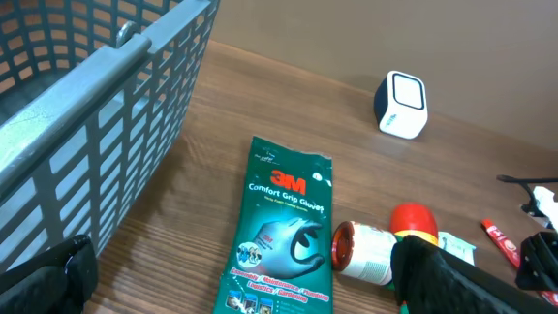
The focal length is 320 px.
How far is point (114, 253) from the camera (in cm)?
34.6
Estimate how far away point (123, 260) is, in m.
0.344
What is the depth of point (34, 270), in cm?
7.0
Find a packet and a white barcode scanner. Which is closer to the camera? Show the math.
Packet: at (277, 275), depth ≈ 35.8 cm
White barcode scanner: at (399, 105), depth ≈ 62.5 cm
Depths: 35.8 < 62.5
Answer: packet
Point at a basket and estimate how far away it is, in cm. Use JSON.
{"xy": [66, 87], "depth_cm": 11.4}
